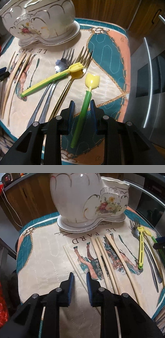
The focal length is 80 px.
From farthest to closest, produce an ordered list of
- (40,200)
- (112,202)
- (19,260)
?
(40,200), (19,260), (112,202)

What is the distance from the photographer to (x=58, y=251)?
149 millimetres

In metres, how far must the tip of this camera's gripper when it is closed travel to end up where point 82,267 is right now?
0.02

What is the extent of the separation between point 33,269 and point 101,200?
7.10 inches

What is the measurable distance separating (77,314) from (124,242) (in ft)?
0.56

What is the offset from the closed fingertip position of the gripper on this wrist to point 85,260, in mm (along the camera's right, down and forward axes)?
(11, -27, 10)

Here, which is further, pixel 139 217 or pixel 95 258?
pixel 139 217

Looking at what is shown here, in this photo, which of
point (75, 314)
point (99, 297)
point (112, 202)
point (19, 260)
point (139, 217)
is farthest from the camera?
point (139, 217)

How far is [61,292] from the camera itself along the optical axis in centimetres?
7.3

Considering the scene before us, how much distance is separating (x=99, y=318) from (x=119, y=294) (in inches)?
1.97

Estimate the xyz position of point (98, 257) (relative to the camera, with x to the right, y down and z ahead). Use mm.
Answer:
(28, 4, 140)

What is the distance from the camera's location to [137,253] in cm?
14.5

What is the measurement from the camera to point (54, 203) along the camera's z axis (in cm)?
11.4

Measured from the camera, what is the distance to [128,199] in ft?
0.38

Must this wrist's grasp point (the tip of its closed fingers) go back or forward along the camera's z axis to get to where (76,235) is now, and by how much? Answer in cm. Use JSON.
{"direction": "forward", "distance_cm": 3.8}

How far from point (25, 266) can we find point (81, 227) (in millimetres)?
144

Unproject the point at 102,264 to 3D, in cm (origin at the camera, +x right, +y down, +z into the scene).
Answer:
(3.6, 1.5, 13.3)

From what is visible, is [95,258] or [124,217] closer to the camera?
[95,258]

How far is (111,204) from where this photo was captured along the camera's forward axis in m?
0.12

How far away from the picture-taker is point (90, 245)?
155 mm

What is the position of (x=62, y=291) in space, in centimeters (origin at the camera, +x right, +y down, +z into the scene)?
(-2.1, 3.8, 7.4)

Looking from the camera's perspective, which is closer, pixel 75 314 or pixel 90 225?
pixel 75 314

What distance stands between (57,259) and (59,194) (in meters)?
0.11

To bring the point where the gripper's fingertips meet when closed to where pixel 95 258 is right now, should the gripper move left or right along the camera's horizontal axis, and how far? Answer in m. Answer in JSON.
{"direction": "right", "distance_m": 0.030}

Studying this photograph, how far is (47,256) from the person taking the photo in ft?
0.47

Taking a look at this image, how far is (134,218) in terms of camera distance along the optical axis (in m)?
0.21

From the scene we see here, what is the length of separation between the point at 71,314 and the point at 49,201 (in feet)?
3.48
